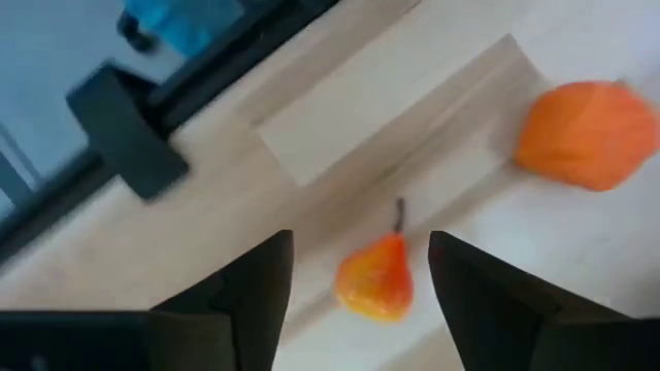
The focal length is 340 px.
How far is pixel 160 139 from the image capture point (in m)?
0.136

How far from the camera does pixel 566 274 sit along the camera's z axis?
0.459ft

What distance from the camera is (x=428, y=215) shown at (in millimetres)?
140

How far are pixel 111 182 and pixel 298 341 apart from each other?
0.346 feet

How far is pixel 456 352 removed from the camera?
0.470 ft

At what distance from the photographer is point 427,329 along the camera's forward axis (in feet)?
0.470

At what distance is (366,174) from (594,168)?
3.13 inches

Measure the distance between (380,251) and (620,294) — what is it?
105 mm

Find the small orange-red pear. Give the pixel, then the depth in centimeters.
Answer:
[375,275], 12.5 centimeters

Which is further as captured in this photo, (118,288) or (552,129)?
(118,288)

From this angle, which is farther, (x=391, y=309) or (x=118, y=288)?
(x=118, y=288)

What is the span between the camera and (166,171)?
139mm

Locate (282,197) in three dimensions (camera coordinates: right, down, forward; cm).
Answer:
(-2.1, 0.4, 14.2)

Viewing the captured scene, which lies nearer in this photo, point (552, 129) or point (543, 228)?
point (552, 129)

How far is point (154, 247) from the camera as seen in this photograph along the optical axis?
145 mm

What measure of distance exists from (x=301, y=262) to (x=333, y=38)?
9.4 cm

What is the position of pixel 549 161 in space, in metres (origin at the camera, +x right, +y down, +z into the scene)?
(0.078, -0.009, 0.119)

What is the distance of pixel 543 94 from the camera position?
0.426 feet
